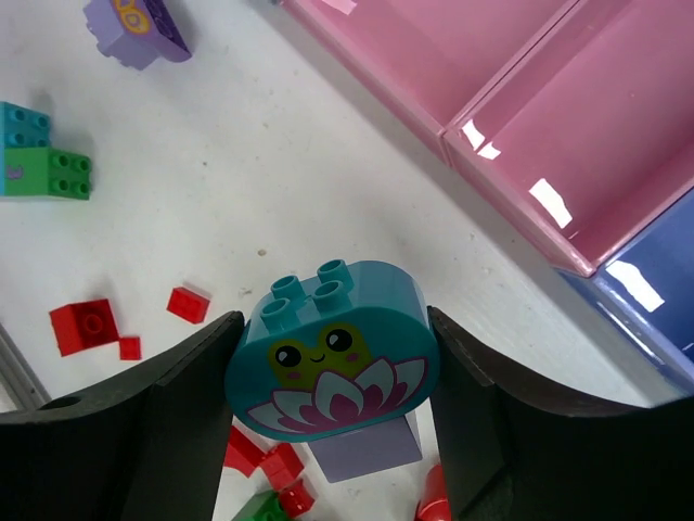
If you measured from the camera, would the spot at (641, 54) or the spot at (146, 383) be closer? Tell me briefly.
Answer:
The spot at (146, 383) is closer.
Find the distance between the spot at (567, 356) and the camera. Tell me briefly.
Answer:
Maybe 222 mm.
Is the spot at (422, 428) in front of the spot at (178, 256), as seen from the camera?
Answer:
yes
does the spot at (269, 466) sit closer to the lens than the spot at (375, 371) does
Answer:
no
